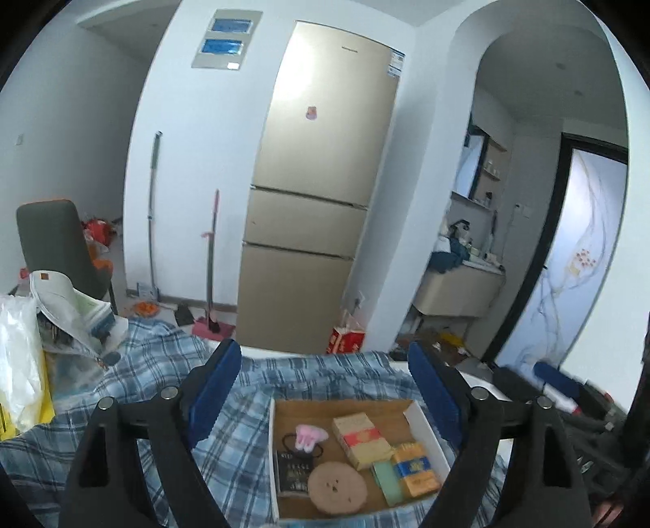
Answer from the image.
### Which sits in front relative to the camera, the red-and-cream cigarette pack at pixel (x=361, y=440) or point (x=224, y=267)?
red-and-cream cigarette pack at pixel (x=361, y=440)

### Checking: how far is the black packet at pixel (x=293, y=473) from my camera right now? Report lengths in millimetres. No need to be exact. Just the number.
229

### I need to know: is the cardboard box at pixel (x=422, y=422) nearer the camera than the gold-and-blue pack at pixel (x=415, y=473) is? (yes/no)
no

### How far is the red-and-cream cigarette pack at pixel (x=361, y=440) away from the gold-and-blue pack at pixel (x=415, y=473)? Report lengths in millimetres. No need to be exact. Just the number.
95

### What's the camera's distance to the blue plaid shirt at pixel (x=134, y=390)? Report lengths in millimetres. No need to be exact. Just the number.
252

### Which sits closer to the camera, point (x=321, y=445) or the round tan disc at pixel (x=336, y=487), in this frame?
round tan disc at pixel (x=336, y=487)

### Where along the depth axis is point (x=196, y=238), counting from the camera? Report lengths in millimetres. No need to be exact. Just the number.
1459

